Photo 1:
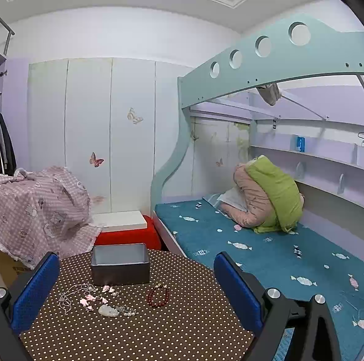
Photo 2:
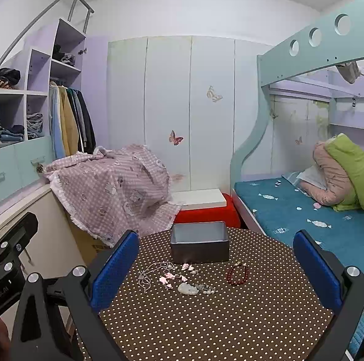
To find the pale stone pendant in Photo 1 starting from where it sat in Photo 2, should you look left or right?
left
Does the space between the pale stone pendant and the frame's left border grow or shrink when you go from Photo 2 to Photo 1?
shrink
